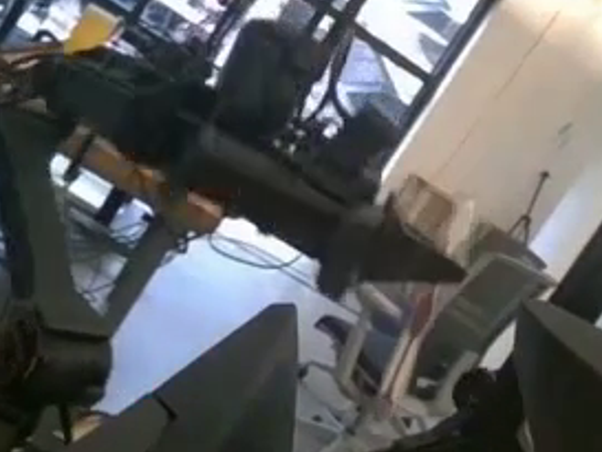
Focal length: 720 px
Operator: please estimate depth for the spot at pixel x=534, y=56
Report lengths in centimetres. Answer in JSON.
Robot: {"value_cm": 441.1}
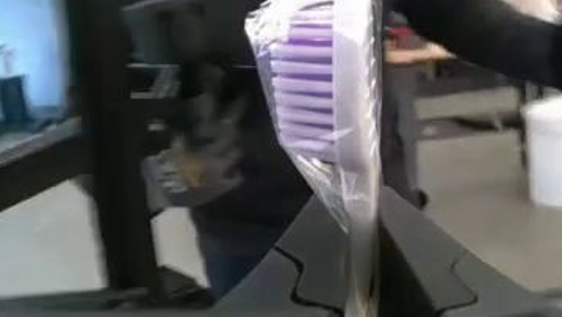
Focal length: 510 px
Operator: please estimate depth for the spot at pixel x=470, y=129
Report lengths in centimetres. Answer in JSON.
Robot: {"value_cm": 337.0}
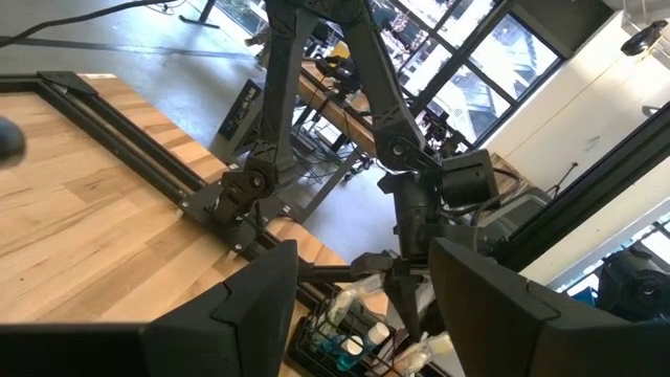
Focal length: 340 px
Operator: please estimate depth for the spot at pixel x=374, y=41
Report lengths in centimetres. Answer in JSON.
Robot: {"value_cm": 42.0}
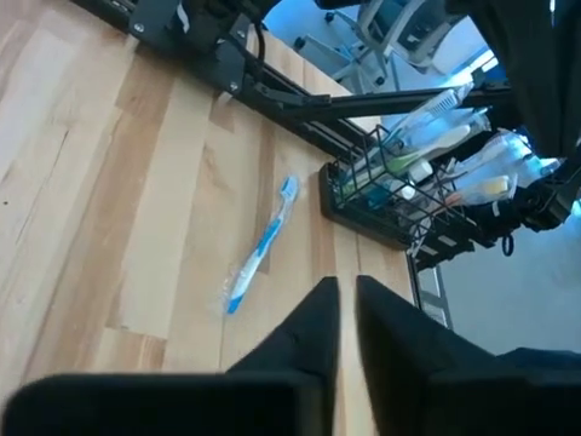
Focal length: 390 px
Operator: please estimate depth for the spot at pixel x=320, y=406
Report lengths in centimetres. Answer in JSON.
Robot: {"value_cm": 4.1}
